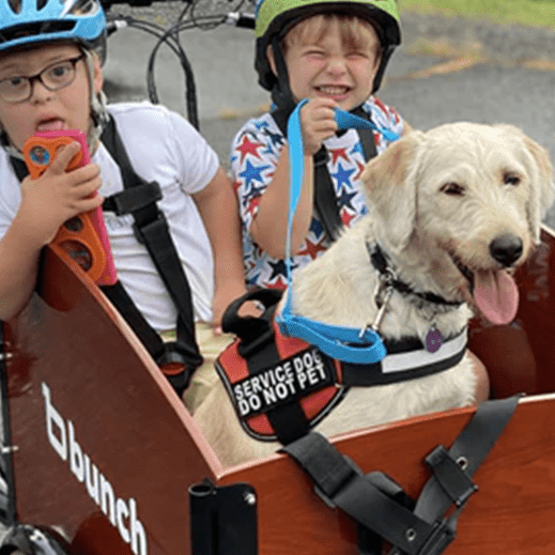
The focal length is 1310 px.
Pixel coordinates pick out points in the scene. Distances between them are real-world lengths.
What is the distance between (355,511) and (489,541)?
267 millimetres

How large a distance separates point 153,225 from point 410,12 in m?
7.21

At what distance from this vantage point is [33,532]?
2365 millimetres

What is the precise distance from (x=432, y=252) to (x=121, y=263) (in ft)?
2.55

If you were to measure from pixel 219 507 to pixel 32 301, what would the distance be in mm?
785

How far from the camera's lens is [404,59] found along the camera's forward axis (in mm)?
8573

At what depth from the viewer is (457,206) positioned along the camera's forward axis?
7.41ft

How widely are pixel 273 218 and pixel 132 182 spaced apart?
0.31 m

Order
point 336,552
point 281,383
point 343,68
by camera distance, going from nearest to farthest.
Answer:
point 336,552 → point 281,383 → point 343,68

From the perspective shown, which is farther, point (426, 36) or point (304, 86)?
point (426, 36)

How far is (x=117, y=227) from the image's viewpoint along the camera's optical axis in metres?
2.78

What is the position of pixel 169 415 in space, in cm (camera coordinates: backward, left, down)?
(-187, 15, 20)

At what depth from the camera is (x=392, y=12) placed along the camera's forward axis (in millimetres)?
2757

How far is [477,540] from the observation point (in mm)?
1921

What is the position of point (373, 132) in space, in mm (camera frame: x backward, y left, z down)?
(-2975, -217, -328)

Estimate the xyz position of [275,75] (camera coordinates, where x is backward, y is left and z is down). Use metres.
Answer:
(-2.92, 0.00, -0.45)

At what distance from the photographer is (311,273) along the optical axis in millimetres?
2455

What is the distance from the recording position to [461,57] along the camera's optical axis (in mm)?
8661

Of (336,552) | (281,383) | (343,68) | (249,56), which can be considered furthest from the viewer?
(249,56)

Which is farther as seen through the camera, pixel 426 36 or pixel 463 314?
pixel 426 36

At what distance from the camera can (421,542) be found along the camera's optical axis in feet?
5.99

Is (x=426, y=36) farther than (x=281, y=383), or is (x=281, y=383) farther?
(x=426, y=36)

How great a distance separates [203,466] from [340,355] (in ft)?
1.62
